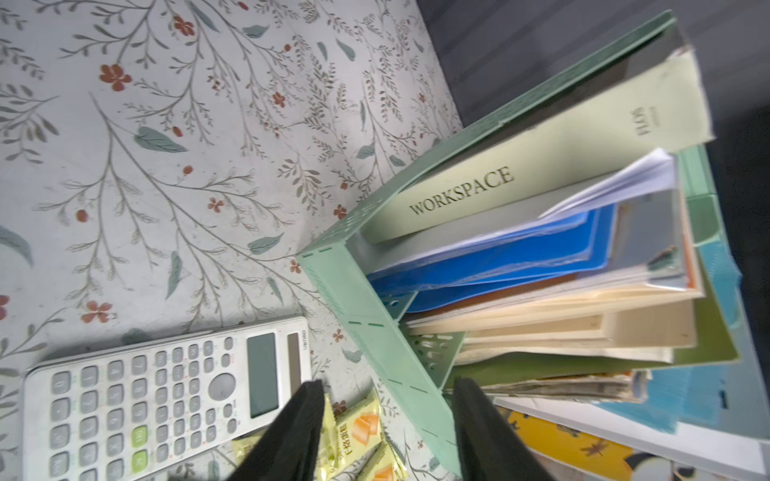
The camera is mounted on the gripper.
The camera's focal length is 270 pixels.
Question: How long is a straight line from the fingertips to the mint green file organiser at (410, 361)?
[1] 6.3 inches
[2] 12.5 inches
Answer: 1

Question: What up/down adjustment of the end effector, in its own frame, centers it on the white calculator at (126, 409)?
[1] 3.3 inches down
[2] 3.3 inches up
Answer: 1

Question: State the lateral offset of the white calculator with respect to the gripper tips.
[1] 6.6 inches to the left
[2] 6.6 inches to the right
Answer: 1

Question: Does the TCP fall short of the white calculator after 0.82 inches along its heading?
[1] No
[2] Yes
Answer: 2

